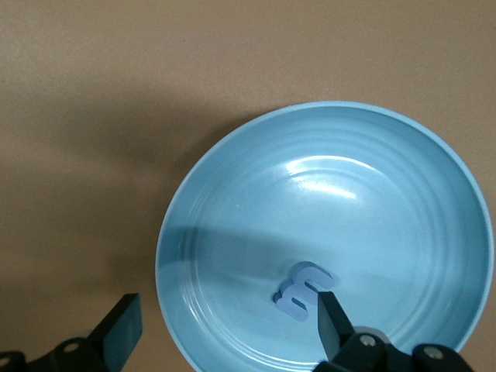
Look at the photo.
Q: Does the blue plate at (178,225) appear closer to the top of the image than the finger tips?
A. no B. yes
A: B
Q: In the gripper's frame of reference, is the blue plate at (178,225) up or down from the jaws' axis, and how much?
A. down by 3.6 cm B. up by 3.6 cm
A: B
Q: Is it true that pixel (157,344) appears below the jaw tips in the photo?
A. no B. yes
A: B
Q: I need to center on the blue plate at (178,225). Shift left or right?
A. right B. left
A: B
